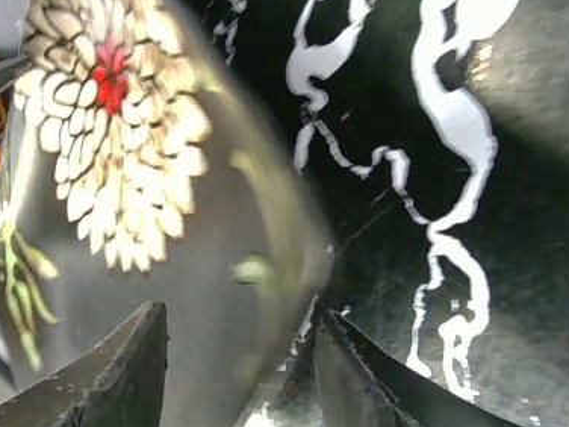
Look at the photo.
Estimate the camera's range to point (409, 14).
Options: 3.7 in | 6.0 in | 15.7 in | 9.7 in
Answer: 6.0 in
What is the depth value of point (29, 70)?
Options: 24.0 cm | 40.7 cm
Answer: 24.0 cm
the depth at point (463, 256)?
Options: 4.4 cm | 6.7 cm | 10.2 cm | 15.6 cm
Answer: 15.6 cm
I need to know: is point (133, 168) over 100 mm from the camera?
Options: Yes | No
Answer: Yes
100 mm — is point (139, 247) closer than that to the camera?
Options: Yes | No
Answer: No
